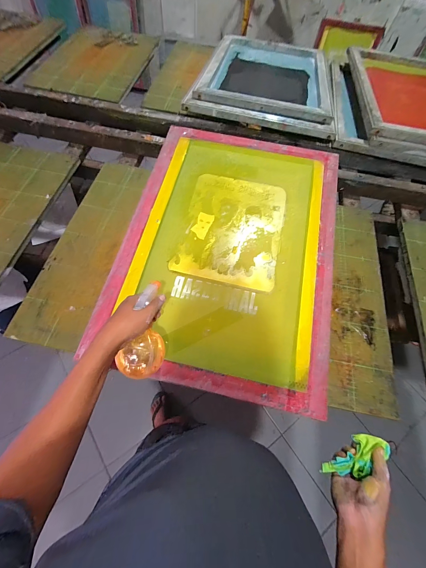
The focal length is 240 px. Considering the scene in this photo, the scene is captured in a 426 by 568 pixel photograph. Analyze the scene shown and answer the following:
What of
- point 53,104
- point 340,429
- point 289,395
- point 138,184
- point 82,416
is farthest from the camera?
point 340,429

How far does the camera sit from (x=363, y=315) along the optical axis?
60.0cm

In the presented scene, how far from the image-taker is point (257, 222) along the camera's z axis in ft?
2.066

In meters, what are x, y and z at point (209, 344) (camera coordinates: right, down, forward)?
(-0.007, 0.130, 0.523)

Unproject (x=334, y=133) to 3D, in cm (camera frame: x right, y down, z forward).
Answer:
(39.5, -49.1, 79.0)

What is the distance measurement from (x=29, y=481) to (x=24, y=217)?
0.639 meters

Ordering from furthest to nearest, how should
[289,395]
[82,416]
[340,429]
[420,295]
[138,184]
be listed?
[340,429]
[138,184]
[420,295]
[289,395]
[82,416]

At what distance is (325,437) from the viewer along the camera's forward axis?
3.963ft

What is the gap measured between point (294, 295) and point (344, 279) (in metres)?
0.192

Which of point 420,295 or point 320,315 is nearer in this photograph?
point 320,315

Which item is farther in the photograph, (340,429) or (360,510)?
(340,429)

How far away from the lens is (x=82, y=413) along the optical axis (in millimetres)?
341

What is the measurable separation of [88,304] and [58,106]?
75.5cm

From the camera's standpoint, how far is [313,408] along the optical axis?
0.478m

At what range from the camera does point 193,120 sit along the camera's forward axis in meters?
0.843

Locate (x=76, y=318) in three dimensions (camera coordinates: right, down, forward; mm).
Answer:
(-309, 79, 550)

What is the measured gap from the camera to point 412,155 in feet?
2.596

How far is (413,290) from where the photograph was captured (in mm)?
654

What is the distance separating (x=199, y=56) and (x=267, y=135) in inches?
25.32

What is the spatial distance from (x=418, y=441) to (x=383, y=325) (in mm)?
1088

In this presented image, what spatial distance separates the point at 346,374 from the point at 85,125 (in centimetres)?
104.2

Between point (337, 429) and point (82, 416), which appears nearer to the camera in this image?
point (82, 416)

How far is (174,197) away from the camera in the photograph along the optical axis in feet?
2.111
